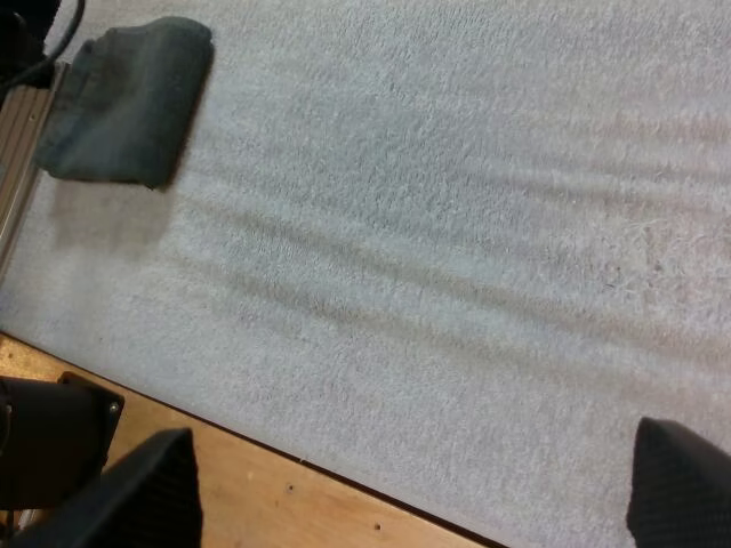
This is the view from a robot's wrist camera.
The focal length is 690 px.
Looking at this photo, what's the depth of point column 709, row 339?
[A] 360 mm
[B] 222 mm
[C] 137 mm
[A] 360 mm
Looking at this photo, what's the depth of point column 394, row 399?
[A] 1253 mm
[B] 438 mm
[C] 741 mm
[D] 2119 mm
[B] 438 mm
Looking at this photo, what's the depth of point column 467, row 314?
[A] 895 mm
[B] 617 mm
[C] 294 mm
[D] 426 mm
[D] 426 mm
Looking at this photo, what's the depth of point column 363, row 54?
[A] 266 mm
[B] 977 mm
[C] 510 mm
[C] 510 mm
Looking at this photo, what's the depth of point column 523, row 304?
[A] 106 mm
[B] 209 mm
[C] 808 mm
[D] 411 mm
[D] 411 mm
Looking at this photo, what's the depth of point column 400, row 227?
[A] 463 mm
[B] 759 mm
[A] 463 mm
